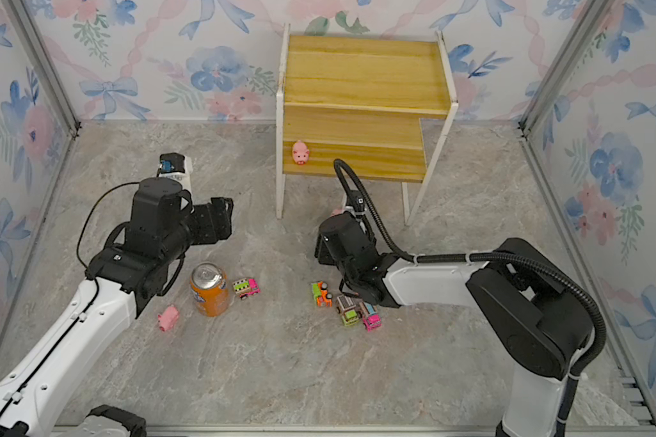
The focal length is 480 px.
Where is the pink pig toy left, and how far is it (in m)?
(170, 315), 0.891 m
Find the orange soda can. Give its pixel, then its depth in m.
(208, 287), 0.834 m
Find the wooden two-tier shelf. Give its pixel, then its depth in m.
(354, 107), 0.798 m
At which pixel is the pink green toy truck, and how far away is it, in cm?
(248, 286), 91.8 cm
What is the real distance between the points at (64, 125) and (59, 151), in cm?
6.7
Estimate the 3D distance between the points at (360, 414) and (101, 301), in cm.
51.2
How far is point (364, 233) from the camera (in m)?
0.764
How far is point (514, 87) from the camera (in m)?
1.186
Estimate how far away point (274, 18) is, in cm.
105.0
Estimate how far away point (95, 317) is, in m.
0.516
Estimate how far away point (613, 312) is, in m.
0.969
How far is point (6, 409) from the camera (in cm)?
42.2
